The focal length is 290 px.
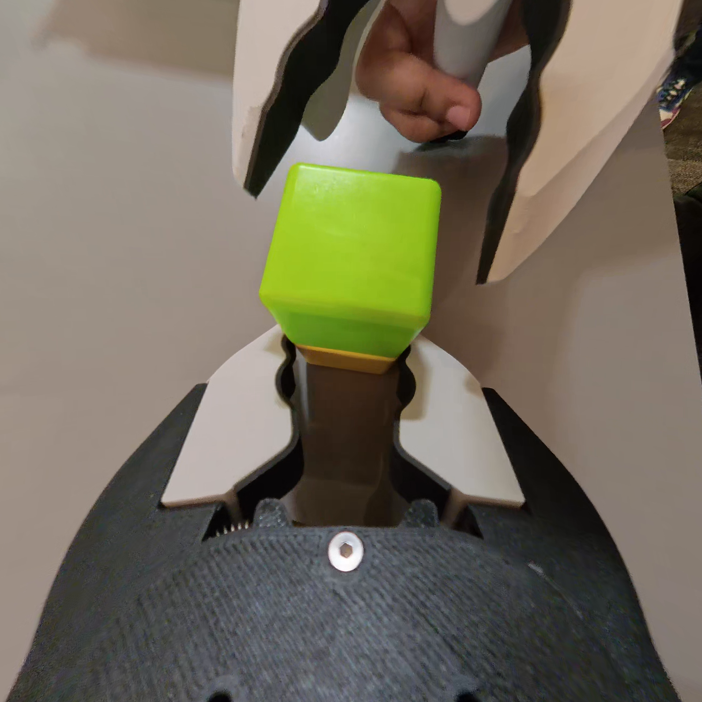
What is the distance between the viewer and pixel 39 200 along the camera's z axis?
169 millimetres

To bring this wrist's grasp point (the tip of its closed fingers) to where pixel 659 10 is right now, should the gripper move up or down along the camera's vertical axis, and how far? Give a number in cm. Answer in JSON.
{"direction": "up", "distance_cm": 5.9}

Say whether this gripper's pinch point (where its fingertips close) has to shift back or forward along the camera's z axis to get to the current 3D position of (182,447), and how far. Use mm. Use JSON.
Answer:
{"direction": "back", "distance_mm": 72}

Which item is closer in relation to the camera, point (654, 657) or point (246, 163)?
point (654, 657)

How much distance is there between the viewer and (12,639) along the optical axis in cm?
12.3

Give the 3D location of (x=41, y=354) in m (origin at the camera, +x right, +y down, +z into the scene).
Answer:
(-0.157, 0.002, 0.150)

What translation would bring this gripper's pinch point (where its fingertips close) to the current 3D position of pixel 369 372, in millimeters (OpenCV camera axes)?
(11, 21, 6)

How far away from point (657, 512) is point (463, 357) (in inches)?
4.38

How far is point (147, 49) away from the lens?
0.639 feet

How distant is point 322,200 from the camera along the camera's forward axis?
0.07 metres

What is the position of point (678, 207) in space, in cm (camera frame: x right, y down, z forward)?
(28.1, -12.3, 25.2)

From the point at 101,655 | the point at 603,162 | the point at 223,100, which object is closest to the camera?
the point at 101,655

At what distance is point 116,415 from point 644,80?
21.2 cm

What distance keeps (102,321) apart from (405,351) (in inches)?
6.17

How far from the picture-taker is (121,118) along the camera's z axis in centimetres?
18.2

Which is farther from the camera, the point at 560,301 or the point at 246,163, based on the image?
the point at 560,301

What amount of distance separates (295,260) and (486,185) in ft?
0.53

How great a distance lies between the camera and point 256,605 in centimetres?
4.4

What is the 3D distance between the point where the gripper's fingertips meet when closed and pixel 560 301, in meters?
0.12

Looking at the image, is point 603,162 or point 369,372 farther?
point 369,372

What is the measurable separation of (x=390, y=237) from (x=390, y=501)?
0.384 ft

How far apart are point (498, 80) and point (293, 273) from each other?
22.8cm

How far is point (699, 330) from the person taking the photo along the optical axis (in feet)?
0.63

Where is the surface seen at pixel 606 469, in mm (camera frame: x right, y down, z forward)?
(122, 57, 140)

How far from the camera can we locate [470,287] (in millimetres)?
161

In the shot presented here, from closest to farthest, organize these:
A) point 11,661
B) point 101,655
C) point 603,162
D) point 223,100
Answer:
point 101,655 < point 603,162 < point 11,661 < point 223,100

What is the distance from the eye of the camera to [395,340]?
84mm
